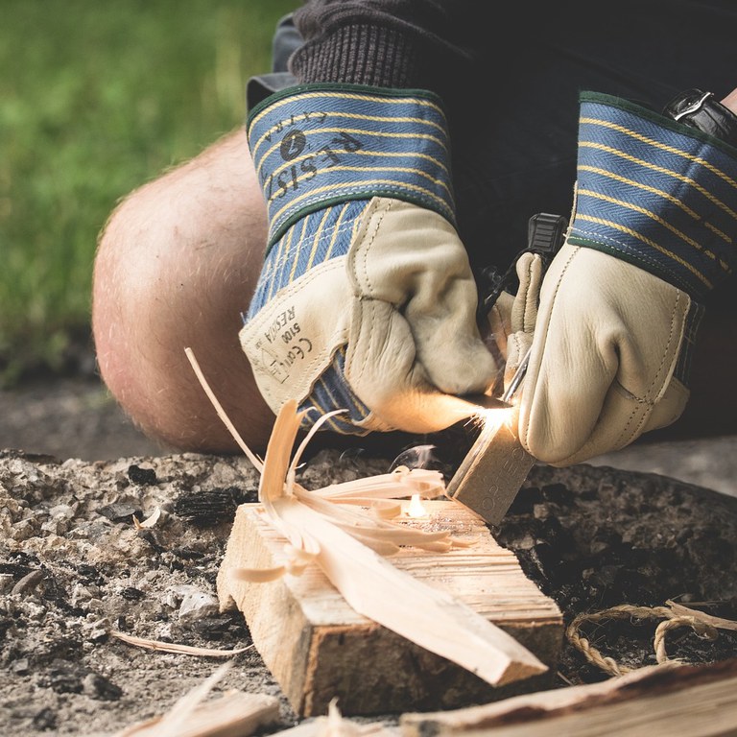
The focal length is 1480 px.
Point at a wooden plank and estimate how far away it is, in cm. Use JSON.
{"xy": [368, 648], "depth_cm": 80.1}
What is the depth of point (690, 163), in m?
0.92
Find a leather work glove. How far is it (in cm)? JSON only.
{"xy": [361, 262], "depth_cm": 93.2}
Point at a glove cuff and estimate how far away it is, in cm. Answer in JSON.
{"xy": [655, 195], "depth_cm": 91.6}
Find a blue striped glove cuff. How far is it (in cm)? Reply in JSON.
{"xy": [347, 151], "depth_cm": 99.3}
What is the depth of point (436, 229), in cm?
96.2
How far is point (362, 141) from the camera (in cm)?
99.7
